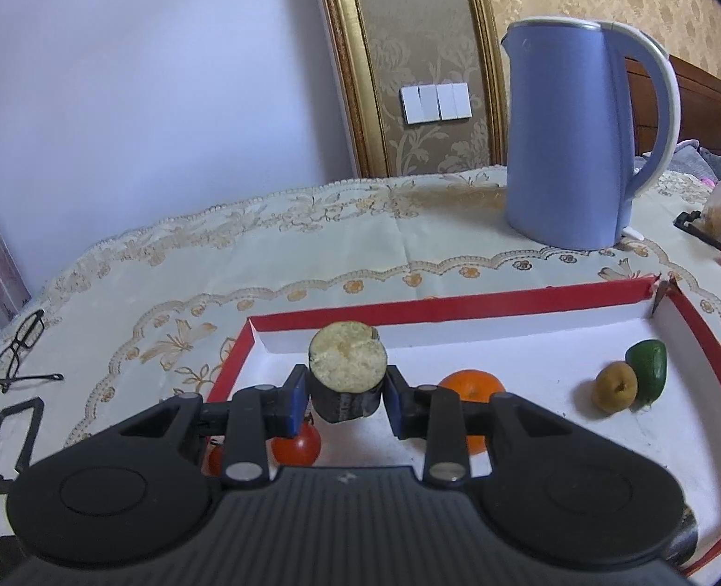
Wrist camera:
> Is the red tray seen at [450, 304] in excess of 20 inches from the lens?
No.
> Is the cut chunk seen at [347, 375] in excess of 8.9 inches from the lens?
No.
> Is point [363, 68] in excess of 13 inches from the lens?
Yes.
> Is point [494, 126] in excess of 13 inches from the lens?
Yes.
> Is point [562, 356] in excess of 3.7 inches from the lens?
Yes.
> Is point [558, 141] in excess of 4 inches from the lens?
Yes.
